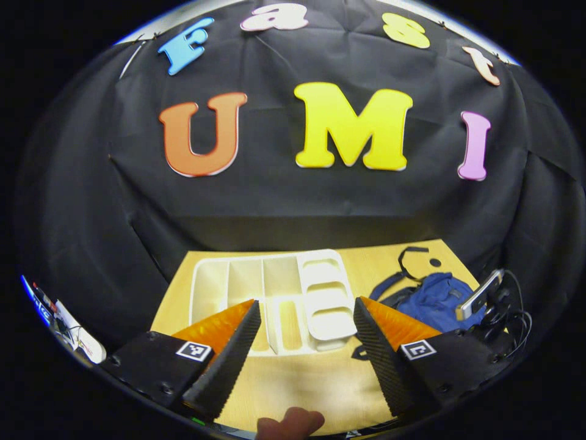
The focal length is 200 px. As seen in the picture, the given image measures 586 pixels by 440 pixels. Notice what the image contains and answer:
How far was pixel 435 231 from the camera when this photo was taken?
0.644 meters

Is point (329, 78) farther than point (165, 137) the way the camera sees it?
No

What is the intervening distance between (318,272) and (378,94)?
0.527 meters

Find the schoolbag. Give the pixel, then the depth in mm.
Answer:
(436,299), 355 mm

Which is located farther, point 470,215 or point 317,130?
point 470,215

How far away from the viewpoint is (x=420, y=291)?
388 millimetres

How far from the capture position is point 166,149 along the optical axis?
46.4 centimetres

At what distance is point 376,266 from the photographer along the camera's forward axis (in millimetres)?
608

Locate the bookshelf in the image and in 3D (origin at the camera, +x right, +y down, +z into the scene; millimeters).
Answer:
(284, 299), at (-27, 248, 492)

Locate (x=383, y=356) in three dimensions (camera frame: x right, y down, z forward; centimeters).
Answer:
(4.4, 8.0, 6.7)

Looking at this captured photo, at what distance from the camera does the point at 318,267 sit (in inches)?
15.71

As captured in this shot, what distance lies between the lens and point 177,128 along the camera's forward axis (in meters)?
0.436

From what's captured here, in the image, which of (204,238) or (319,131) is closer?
(319,131)

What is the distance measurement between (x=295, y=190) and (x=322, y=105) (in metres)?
0.280

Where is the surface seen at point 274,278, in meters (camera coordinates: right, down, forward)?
(-0.046, 0.163, 0.458)

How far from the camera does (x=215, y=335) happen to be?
8.7 cm

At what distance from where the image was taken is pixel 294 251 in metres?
0.699

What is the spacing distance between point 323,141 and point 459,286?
0.602 m

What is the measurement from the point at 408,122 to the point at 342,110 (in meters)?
0.197
